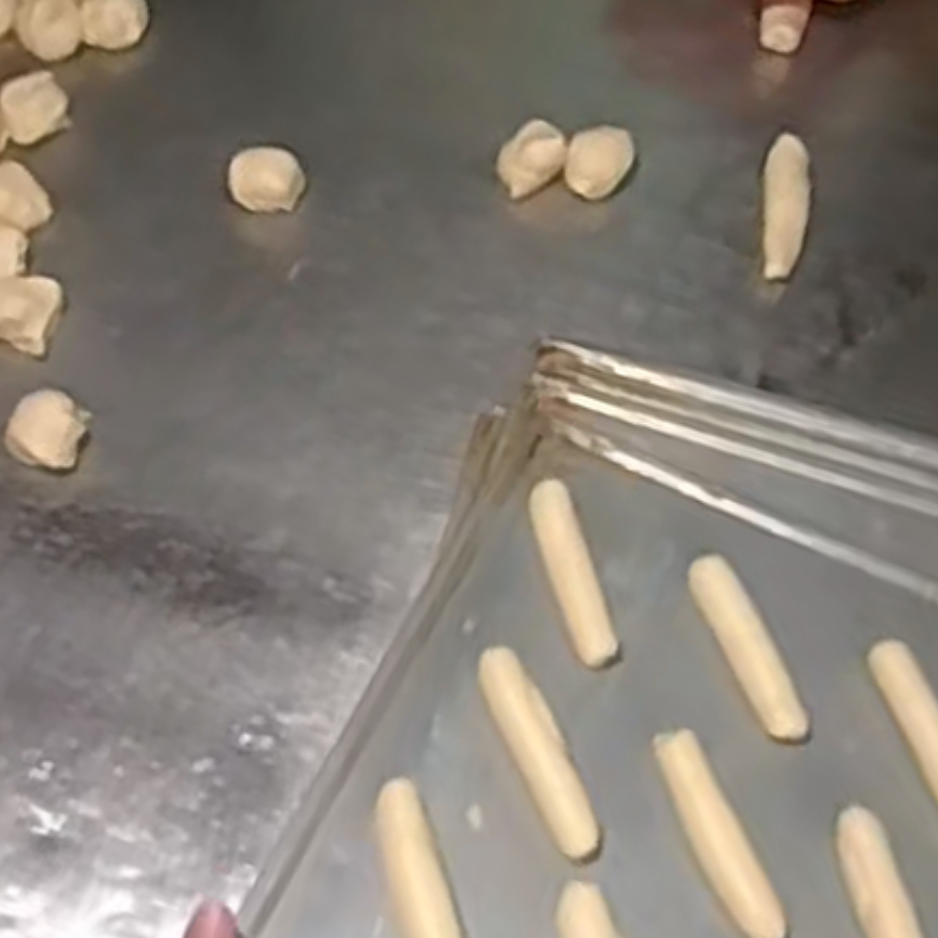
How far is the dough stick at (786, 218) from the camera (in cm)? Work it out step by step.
Edges: (785, 133), (783, 283)
True span ≈ 9.3 cm
Span in the image = √((785 − 783)² + (283 − 133)²) = 150 px
Focal length ≈ 1500 px
Distance from the camera = focal length × true span / span in the image = 1500 × 9.3 / 150 = 93.0 cm
